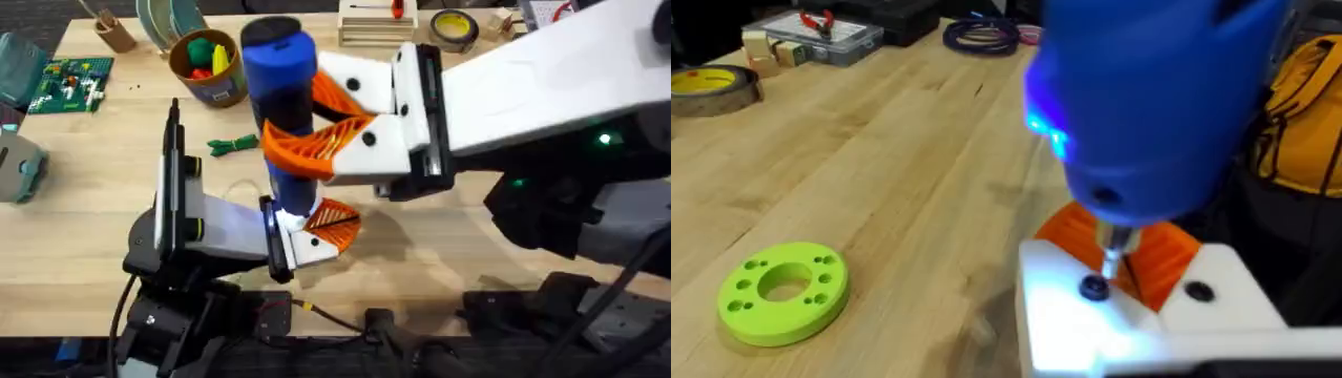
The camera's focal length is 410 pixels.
In the comparison between the lime-green disc located at (783,291) and point (720,103), the closer to the camera is the lime-green disc located at (783,291).
The segment joining point (874,341) and the lime-green disc located at (783,291) has a length of 89 millimetres.
The distance between the lens and point (671,303) is 310 millimetres.
Measured from the camera, point (727,282) is 305 millimetres away.
